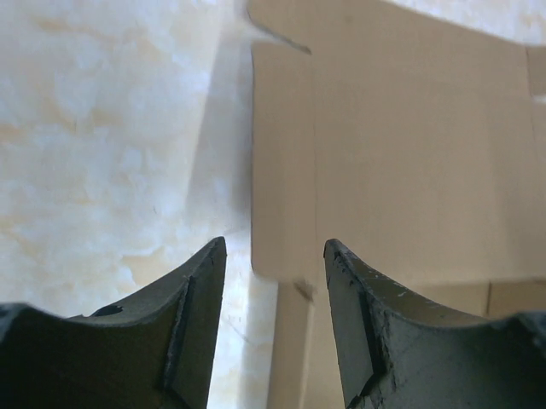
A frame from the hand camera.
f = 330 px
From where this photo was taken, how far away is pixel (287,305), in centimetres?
29.2 centimetres.
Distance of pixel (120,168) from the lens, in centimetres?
22.8 centimetres.
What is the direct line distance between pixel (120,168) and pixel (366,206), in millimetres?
178 millimetres.
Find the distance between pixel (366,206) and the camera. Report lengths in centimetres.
25.0 centimetres.
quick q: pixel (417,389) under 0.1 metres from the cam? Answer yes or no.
Yes.
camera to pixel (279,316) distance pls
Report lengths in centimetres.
29.0 centimetres.
